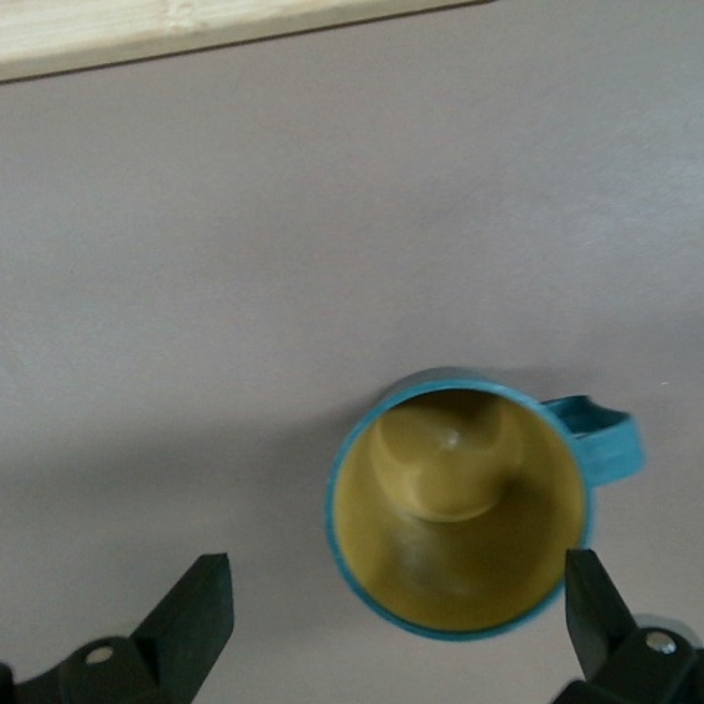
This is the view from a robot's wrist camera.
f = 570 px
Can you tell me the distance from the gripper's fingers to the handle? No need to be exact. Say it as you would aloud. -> Eight centimetres
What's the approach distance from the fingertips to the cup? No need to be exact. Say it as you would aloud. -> Nine centimetres
